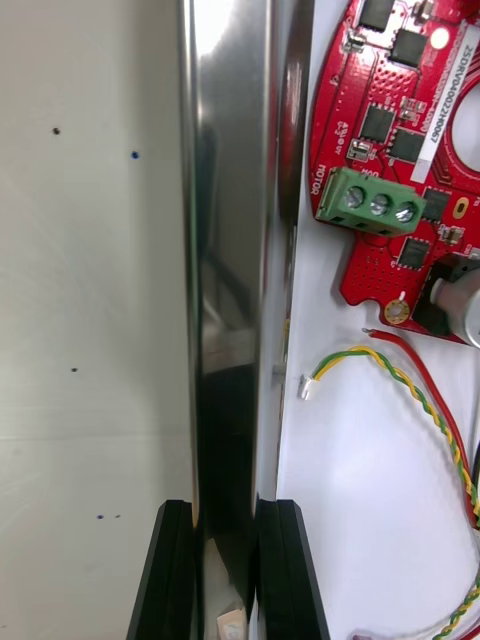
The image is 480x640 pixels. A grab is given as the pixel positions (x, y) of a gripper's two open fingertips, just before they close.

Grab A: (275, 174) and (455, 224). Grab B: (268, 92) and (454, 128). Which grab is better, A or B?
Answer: A

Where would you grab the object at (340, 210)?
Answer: [[279, 200], [450, 208]]

